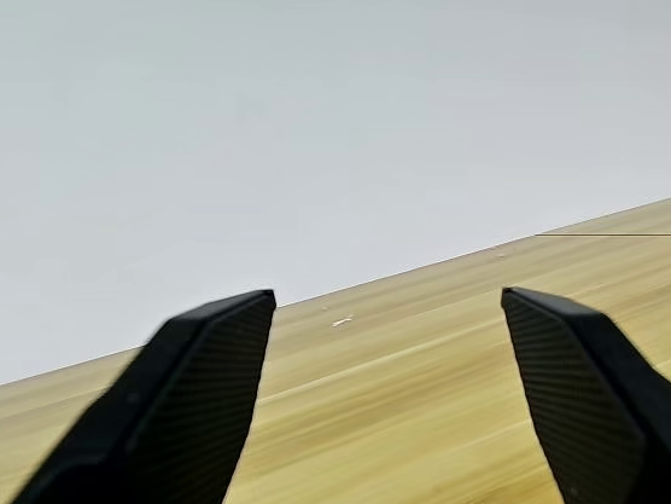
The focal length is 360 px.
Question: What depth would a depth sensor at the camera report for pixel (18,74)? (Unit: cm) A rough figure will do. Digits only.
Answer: 48

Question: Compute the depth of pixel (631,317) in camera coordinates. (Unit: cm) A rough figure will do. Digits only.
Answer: 33

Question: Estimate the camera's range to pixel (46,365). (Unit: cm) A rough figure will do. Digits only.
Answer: 55

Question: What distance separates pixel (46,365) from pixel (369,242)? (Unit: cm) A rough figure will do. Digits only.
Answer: 51

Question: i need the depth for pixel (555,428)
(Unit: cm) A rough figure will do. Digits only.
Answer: 7

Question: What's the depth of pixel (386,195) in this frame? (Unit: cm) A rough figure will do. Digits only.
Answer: 60

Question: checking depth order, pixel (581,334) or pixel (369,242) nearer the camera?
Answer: pixel (581,334)

